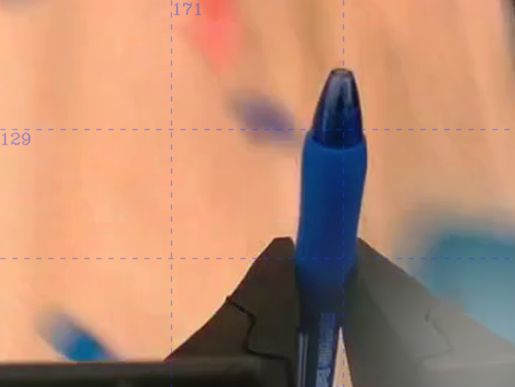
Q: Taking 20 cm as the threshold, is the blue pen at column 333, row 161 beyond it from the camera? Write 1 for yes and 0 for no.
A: 0
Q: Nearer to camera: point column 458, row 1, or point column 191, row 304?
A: point column 191, row 304
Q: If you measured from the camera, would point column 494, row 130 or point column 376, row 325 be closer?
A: point column 376, row 325
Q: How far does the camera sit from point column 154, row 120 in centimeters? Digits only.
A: 40.3
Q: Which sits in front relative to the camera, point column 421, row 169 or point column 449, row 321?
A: point column 449, row 321
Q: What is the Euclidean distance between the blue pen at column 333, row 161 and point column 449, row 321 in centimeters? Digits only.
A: 2.9
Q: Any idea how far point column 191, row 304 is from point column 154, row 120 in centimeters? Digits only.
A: 15.1
